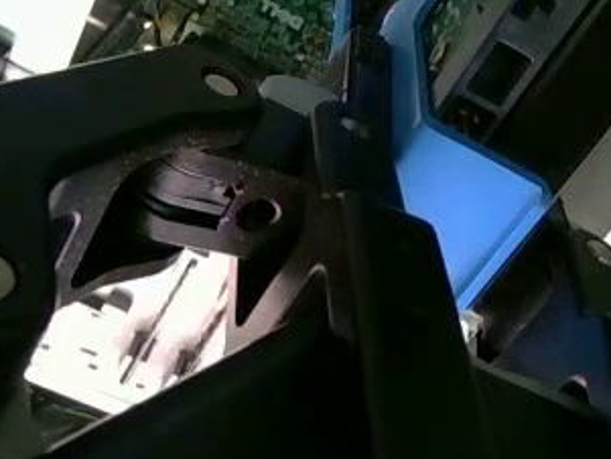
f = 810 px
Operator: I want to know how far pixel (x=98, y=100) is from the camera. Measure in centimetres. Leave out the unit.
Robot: 9.6
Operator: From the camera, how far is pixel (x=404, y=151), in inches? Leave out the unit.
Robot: 4.9
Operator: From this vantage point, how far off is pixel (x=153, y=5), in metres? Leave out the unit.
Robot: 0.450
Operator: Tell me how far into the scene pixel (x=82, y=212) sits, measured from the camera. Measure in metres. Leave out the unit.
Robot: 0.094
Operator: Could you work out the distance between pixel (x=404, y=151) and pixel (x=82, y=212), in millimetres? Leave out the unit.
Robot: 52
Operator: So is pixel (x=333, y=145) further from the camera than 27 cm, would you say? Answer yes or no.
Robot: no
